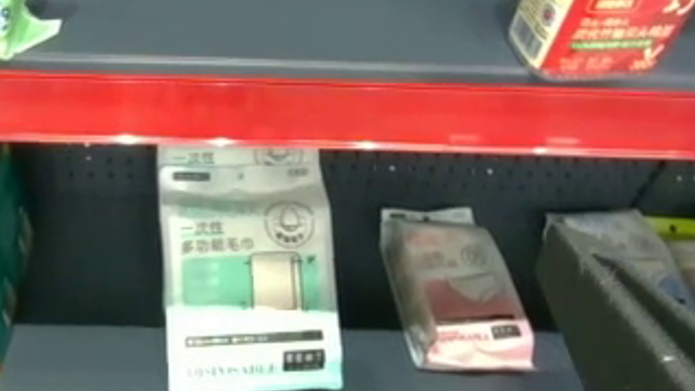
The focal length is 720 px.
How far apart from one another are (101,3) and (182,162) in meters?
0.32

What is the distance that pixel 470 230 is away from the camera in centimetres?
86.1

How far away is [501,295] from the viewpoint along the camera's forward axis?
0.80 meters

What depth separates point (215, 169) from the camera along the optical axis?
0.74 meters

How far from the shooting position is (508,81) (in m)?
0.44

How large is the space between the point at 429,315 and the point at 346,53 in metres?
0.41

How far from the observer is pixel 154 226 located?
0.81m

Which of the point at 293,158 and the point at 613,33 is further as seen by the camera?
the point at 293,158

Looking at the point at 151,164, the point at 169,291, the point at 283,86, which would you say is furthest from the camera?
the point at 151,164

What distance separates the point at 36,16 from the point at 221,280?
35.0cm

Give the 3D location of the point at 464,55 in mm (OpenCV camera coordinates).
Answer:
(65, -80, 445)

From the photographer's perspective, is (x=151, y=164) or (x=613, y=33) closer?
(x=613, y=33)

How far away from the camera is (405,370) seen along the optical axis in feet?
2.49

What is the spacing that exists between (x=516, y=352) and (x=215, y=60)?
50.3 cm

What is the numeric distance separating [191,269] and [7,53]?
352mm

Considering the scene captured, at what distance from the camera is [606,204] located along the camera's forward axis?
96.0 cm

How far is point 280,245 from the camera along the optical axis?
28.48 inches

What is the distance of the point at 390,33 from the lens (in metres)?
0.45

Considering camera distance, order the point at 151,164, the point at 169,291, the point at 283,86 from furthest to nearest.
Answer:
1. the point at 151,164
2. the point at 169,291
3. the point at 283,86

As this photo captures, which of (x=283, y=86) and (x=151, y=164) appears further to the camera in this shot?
(x=151, y=164)

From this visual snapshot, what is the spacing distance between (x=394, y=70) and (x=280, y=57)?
0.07 meters

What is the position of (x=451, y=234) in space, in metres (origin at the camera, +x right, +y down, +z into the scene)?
(0.114, 0.048, 0.850)

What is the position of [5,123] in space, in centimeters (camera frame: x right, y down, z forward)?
(-19.3, -4.2, 38.2)
